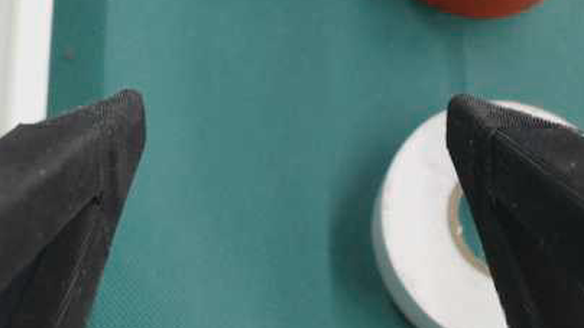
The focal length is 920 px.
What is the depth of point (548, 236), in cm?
11.6
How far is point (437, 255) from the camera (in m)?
0.264
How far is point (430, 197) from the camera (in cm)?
27.1
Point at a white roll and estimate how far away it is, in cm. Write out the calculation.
Pixel: (438, 283)
Endpoints: (379, 265), (462, 240)
Apparent span = √((462 − 379)² + (265 − 240)²) = 87 px
Actual span ≈ 2.5 cm
Depth = focal length × actual span ÷ apparent span = 920 × 2.5 ÷ 87 = 26.4 cm
